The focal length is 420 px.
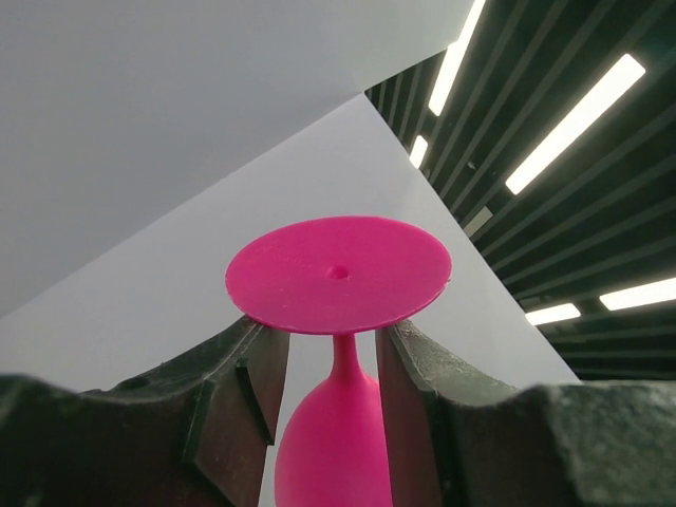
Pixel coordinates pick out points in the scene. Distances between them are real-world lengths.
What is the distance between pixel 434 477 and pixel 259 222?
809 millimetres

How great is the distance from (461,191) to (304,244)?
3383 mm

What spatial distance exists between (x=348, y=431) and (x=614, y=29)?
2121mm

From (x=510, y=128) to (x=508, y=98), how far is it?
0.585ft

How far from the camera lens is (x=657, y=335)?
2.433 meters

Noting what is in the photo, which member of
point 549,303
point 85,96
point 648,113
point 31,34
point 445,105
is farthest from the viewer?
point 549,303

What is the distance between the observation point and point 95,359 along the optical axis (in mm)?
768

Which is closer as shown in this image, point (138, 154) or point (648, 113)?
point (138, 154)

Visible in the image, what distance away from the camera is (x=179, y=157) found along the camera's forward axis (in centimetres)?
71.6

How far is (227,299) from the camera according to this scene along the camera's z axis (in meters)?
0.805

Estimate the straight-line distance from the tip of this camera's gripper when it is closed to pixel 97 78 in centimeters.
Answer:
51.4

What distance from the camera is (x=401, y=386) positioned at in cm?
7.3

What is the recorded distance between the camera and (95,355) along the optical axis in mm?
770

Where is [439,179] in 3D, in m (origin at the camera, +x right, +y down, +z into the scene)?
(0.832, -0.671, 3.536)

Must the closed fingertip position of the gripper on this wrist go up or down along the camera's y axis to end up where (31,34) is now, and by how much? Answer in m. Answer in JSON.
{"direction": "up", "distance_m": 0.243}

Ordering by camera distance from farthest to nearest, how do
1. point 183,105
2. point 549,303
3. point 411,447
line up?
1. point 549,303
2. point 183,105
3. point 411,447

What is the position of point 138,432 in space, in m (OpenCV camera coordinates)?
(-0.024, 0.021, 0.049)

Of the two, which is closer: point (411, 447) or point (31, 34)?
point (411, 447)

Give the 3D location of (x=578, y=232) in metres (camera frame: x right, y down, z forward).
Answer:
(1.427, -0.149, 2.483)

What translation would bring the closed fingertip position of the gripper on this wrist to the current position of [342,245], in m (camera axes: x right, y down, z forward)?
(0.005, -0.020, -0.010)

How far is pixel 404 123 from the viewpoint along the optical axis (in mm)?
3502

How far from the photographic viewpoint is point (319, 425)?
15.0 cm

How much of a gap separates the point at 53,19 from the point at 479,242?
11.339ft

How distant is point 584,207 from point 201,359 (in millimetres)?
2675

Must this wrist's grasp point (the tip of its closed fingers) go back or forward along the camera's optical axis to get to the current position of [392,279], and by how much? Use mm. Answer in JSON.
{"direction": "back", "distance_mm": 29}

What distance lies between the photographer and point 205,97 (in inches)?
24.86

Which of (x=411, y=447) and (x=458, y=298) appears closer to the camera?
(x=411, y=447)
